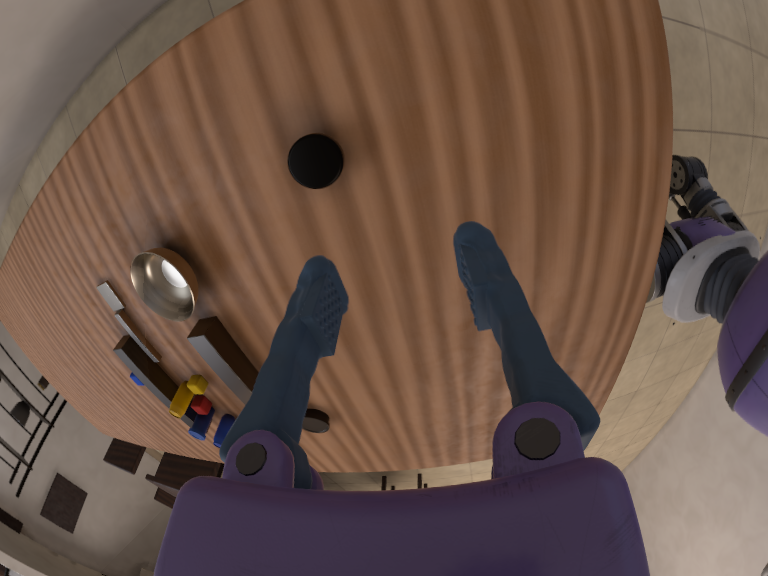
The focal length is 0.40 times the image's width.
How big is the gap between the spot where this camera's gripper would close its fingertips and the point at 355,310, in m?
0.317

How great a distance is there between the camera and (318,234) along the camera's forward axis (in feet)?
1.233

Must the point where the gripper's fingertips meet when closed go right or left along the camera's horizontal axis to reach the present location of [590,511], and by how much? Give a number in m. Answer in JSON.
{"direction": "right", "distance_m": 0.022}

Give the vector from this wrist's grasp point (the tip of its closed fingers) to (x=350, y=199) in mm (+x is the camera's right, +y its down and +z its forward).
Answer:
(-45, -95, 212)

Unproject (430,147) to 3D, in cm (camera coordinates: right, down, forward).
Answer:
(5.1, -15.3, 30.6)

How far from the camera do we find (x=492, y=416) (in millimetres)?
615

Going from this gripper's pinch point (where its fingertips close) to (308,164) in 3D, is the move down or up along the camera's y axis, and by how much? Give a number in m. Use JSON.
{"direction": "up", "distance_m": 0.117}

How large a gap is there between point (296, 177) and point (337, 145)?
5.5 centimetres

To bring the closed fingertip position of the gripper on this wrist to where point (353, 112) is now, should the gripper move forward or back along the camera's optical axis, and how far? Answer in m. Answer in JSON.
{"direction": "forward", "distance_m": 0.152}

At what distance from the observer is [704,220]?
1.380ft

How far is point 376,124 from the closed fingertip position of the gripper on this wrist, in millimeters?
230

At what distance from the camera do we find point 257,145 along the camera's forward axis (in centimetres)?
30.8

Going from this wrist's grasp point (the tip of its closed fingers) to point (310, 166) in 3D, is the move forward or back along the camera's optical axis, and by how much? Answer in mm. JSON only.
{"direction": "forward", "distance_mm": 154}

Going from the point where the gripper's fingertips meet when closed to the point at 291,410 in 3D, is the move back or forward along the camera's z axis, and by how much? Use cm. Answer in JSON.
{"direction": "back", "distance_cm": 5.0}

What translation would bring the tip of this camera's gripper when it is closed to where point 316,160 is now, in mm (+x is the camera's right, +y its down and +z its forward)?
(-74, -120, 151)

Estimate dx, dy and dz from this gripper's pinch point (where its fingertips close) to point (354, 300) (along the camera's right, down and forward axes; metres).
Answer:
(-0.048, 0.026, 0.300)

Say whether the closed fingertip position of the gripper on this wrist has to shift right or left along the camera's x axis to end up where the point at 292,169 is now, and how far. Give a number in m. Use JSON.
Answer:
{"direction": "left", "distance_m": 0.101}

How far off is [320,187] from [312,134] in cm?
5.7

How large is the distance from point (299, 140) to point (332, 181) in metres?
0.055

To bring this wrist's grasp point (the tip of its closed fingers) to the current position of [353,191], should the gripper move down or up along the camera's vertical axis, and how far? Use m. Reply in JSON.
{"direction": "up", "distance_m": 0.103}
